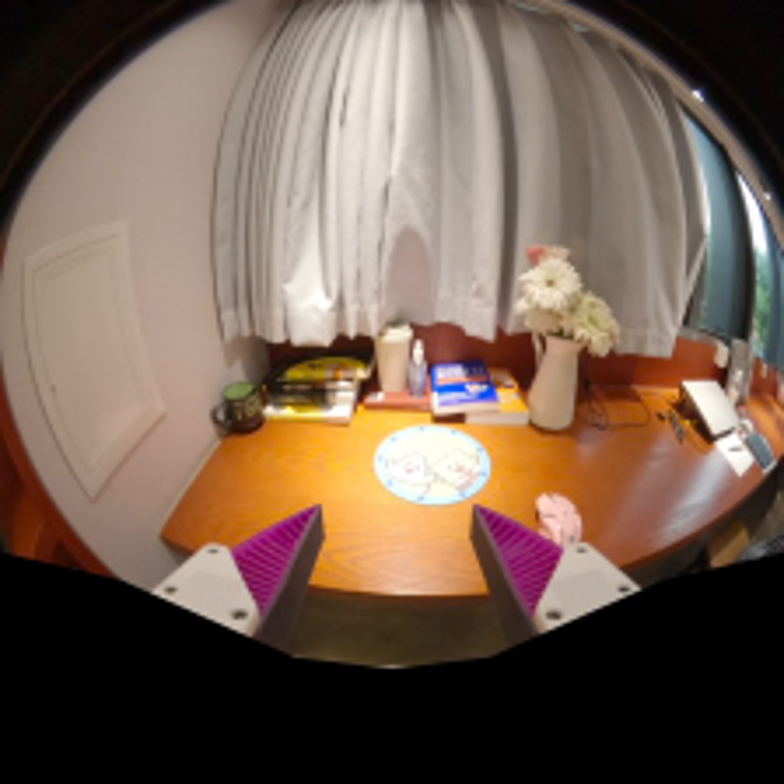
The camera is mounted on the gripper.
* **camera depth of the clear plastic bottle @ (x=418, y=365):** 0.69 meters
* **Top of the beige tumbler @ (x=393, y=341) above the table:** 0.18 meters
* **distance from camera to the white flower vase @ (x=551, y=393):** 0.61 meters
